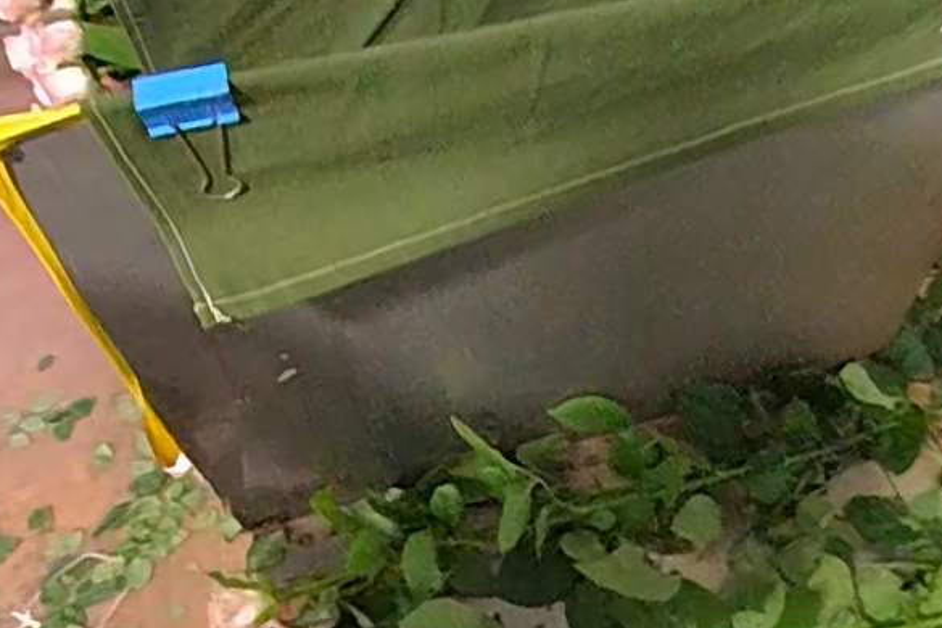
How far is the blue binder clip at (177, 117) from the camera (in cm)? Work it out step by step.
Opposite edges: (214, 61), (214, 199)
True size ≈ 5.1 cm
Size in pixels = 199 - 61 = 138 px
Focal length ≈ 910 px
Distance = focal length × true size / size in pixels = 910 × 5.1 / 138 = 33.6 cm
